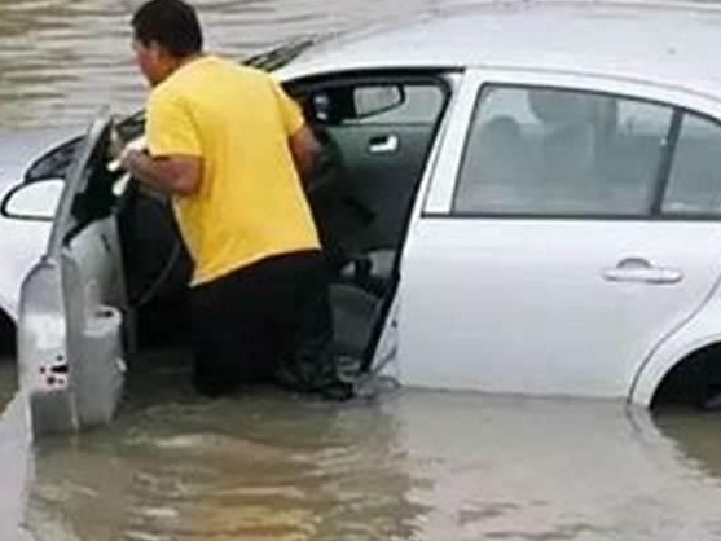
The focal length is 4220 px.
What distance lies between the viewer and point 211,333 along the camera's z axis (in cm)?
1475

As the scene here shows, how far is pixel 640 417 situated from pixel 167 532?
5.74ft

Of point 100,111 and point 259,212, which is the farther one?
point 100,111

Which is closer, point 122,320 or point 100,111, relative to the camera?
point 122,320

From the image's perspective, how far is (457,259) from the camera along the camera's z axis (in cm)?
1417

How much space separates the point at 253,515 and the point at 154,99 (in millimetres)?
1547

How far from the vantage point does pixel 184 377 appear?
15537mm

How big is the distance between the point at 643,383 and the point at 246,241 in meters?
1.49

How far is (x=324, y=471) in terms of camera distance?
14501mm

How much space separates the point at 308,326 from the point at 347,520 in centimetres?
126

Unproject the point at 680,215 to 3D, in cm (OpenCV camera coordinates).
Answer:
(106, -18, 1397)

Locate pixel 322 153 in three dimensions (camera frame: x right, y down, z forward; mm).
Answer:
(-133, -417, 15005)

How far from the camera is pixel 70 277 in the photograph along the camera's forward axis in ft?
45.7

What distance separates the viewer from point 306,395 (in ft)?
49.6

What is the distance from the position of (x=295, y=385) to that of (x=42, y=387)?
1.38 m

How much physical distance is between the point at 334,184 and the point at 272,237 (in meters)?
1.12

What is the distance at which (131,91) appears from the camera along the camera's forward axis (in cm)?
2621

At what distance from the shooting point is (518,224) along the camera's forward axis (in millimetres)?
14223

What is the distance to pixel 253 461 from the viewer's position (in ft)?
48.2

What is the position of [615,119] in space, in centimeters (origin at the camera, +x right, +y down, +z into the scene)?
(86, -51, 1421)

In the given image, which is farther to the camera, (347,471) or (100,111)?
(100,111)
